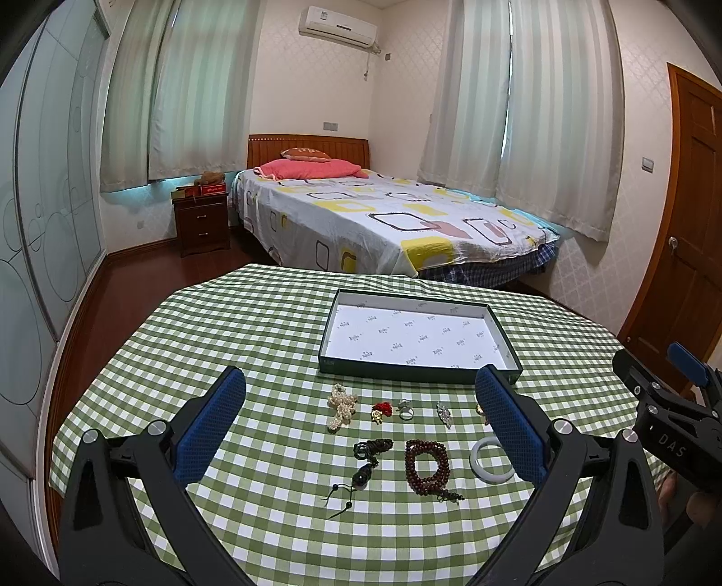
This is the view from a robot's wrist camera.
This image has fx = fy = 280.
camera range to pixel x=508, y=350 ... 44.3 cm
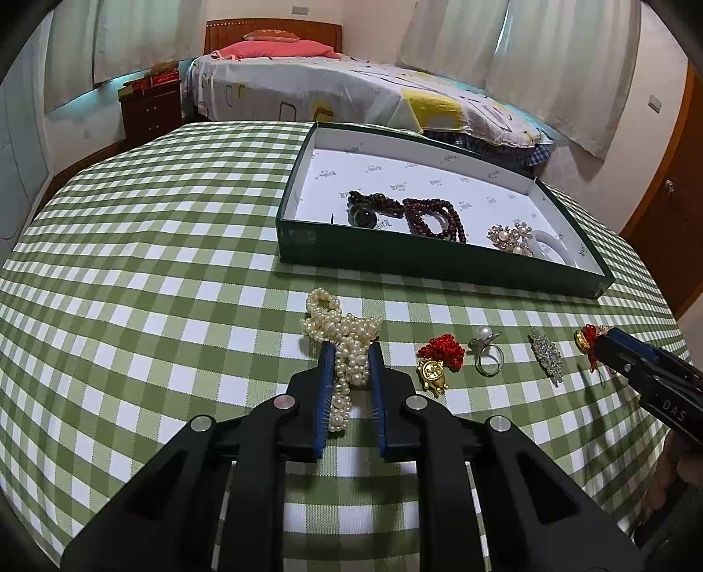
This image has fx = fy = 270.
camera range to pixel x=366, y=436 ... 11.0 cm
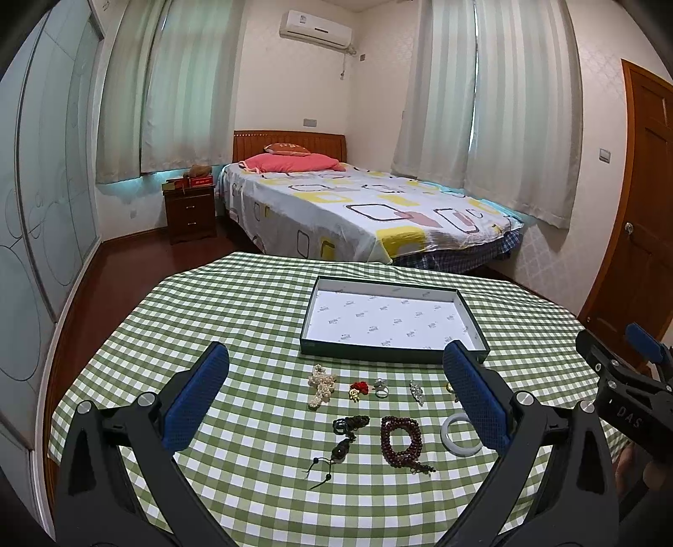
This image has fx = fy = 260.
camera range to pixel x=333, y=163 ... 233.0 cm
